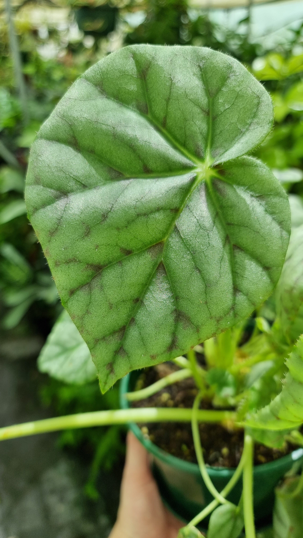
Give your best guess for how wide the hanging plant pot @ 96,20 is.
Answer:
0.24 m
